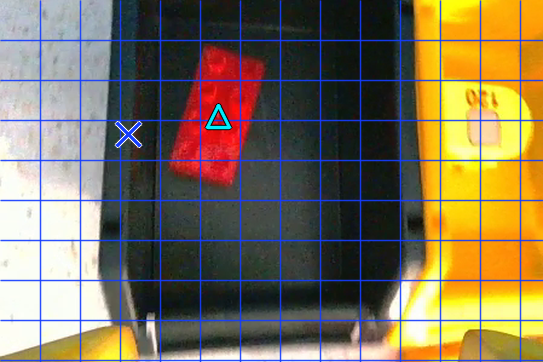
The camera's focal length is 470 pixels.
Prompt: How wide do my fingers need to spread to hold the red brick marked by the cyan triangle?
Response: 3 cm

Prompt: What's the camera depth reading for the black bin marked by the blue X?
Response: 17 cm

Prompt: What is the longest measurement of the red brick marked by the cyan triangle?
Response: 6 cm

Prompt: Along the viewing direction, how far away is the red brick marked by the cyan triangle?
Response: 23 cm

